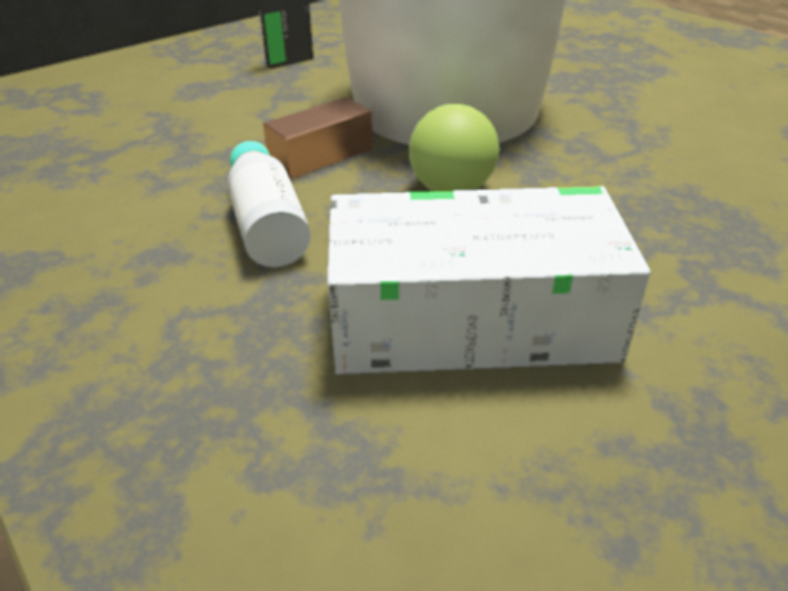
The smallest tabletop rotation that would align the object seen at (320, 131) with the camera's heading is 52 degrees.
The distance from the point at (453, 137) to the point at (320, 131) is 11.9 centimetres.
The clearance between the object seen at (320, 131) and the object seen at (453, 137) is 5.8 centimetres.
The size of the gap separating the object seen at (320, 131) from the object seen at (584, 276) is 13.9 centimetres.
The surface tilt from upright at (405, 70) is 4 degrees.
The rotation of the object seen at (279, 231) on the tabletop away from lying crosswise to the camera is 72 degrees.
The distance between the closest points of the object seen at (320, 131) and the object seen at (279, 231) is 1.2 centimetres.
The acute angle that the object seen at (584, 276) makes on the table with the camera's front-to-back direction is 88 degrees.
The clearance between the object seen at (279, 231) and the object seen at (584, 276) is 3.0 centimetres.
